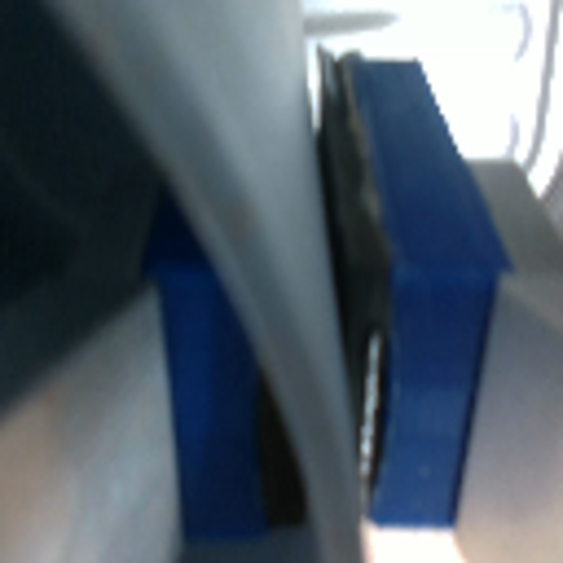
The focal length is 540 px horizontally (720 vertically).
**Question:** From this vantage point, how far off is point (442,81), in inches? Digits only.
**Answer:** 10

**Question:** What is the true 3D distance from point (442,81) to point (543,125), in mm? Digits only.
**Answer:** 54

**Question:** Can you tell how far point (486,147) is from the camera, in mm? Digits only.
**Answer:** 260

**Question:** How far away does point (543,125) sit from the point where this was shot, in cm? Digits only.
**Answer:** 26

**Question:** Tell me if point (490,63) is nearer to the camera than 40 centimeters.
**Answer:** Yep

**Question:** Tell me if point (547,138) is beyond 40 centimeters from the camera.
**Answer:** Nope

